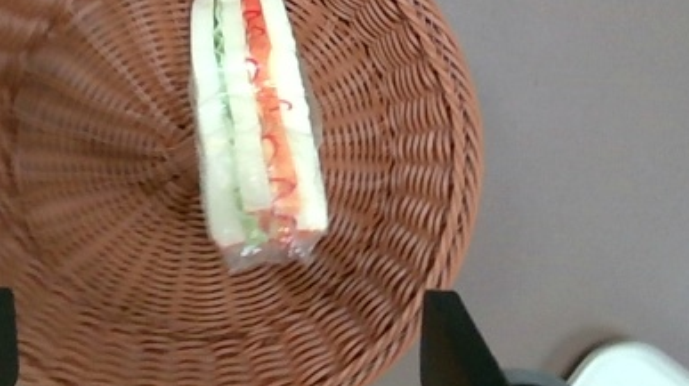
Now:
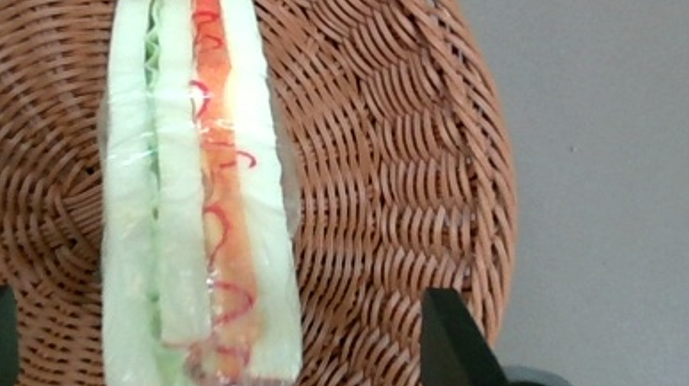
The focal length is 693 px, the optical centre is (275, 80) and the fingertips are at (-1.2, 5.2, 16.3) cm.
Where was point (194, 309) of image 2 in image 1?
[261, 192]
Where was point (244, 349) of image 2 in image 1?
[292, 214]
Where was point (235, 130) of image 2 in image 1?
[277, 87]
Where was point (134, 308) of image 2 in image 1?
[225, 194]
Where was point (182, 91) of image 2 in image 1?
[241, 65]
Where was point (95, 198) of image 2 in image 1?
[188, 145]
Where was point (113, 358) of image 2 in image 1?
[215, 222]
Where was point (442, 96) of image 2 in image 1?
[421, 53]
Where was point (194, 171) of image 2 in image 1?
[253, 114]
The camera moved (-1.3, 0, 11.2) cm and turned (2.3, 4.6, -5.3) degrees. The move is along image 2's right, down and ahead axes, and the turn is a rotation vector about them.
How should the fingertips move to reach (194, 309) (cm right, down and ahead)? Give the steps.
Same point in image 1: (261, 192)
Lens distortion: small
Corrected for the turn = (261, 192) rotated by (-2.3, -4.6, 5.3) degrees = (193, 217)
Disparity in y = 217 − 309 = -92 px
Pixels from centre = 217 − 80 = 137 px
Depth = (focal length × move down − pixels from centre × move ahead) / disparity = (693 × 0 − 137 × 11.2) / (-92) = (0 − 1534.4) / (-92) = -1534.4 / (-92) = 16.7 cm
Right of the camera = (x − centre x) × depth / focal length = (194 − 275) × 16.7 / 693 = -2.0 cm
Down from the camera = (y − centre y) × depth / focal length = (309 − 80) × 16.7 / 693 = 5.5 cm
From the fingertips = (right, down, depth) − fingertips = (-2.0, 5.5, 16.7) − (-1.2, 5.2, 16.3) = (-0.8, 0.3, 0.4) cm
Between the fingers? yes
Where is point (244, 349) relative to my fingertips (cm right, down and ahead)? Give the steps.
Same point in image 1: (292, 214)
Lens distortion: small
Corrected for the turn = (292, 214) rotated by (-2.3, -4.6, 5.3) degrees = (222, 242)
Disparity in y = 242 − 349 = -107 px
Pixels from centre = 242 − 80 = 162 px
Depth = (focal length × move down − pixels from centre × move ahead) / disparity = (693 × 0 − 162 × 11.2) / (-107) = (0 − 1814.4) / (-107) = -1814.4 / (-107) = 17.0 cm
Right of the camera = (x − centre x) × depth / focal length = (244 − 275) × 17.0 / 693 = -0.8 cm
Down from the camera = (y − centre y) × depth / focal length = (349 − 80) × 17.0 / 693 = 6.6 cm
From the fingertips = (right, down, depth) − fingertips = (-0.8, 6.6, 17.0) − (-1.2, 5.2, 16.3) = (0.4, 1.4, 0.7) cm
Between the fingers? maybe
